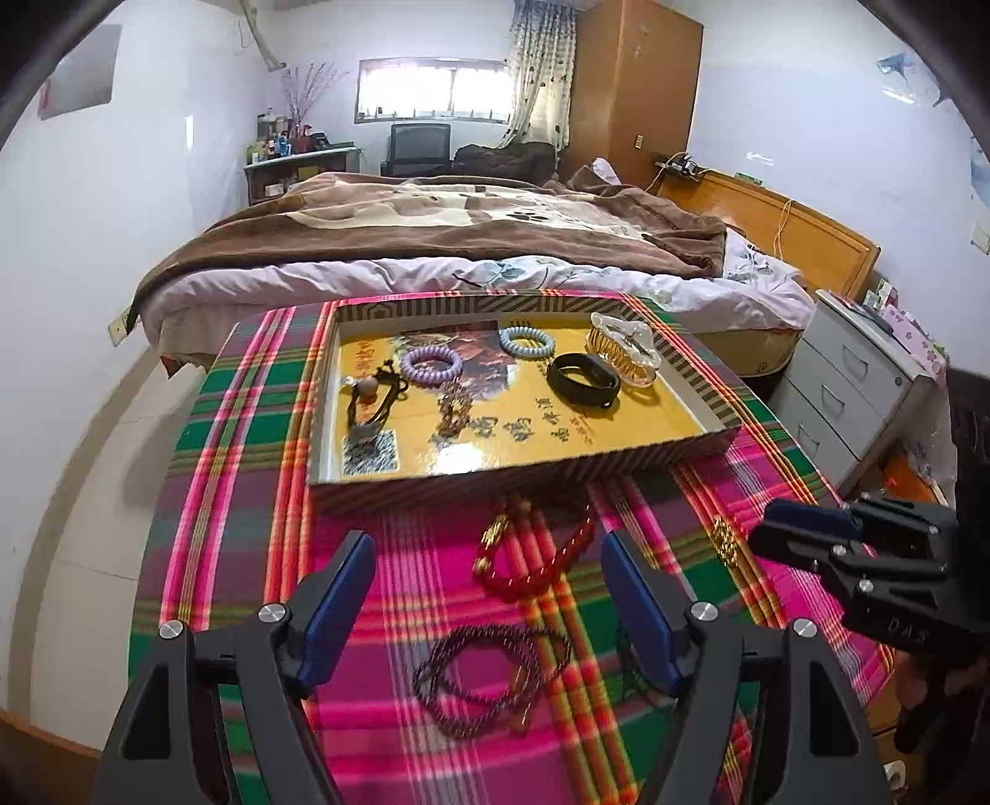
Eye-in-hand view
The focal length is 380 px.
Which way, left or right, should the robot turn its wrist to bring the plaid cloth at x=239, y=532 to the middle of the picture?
Left
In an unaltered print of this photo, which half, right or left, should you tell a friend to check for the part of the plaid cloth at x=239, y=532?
Left
